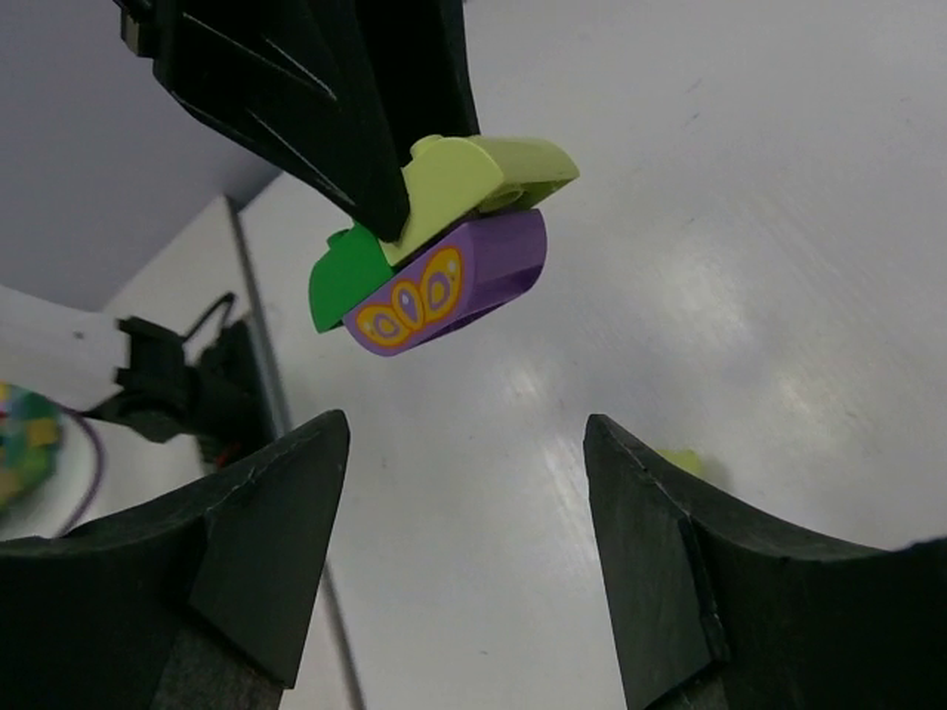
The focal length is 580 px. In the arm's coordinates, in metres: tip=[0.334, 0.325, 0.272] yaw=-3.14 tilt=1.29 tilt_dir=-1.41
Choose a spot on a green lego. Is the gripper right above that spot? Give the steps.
Green lego: pixel (352, 269)
Going straight down, the gripper lands at: (677, 514)
Gap right in the image ≈ -0.031 m
Gap up in the image ≈ 0.046 m
Image right, in the arm's axes = (cos(yaw), sin(yaw)) = (cos(-3.14), sin(-3.14)) = (-1.000, -0.002)
Image up, in the arm's axes = (-sin(yaw), cos(yaw)) = (0.002, -1.000)
Move = gap right × image right + gap up × image up = -0.031 × (-1.000, -0.002) + 0.046 × (0.002, -1.000) = (0.031, -0.046) m
New position = tip + move = (0.334, 0.325) + (0.031, -0.046) = (0.365, 0.279) m
Distance to move = √(0.031² + (-0.046)²) = 0.055 m
Lined up (within 0.02 m)? 0.055 ≥ 0.02, so no
